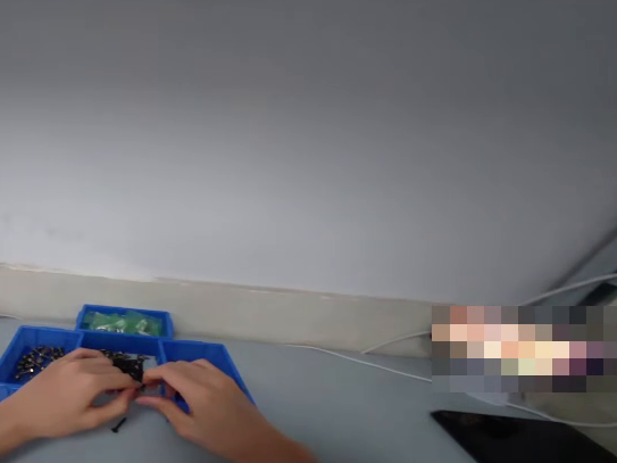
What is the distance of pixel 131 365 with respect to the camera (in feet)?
1.499

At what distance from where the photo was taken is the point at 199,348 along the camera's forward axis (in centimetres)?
49.4

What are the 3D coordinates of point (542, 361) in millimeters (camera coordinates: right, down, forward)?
(286, 245, 699)

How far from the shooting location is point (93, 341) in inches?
17.08

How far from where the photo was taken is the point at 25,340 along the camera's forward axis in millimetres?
388

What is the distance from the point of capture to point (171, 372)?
0.305 m

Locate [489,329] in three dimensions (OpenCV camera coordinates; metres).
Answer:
(0.233, 0.195, 0.709)

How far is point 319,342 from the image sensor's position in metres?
0.679

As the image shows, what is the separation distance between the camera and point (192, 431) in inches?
11.73

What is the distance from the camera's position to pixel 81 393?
0.839 ft

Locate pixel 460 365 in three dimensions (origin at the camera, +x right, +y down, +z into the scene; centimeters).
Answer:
(20.7, 26.7, 69.7)

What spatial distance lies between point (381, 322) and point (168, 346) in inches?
14.11

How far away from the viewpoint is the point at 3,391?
0.904 feet
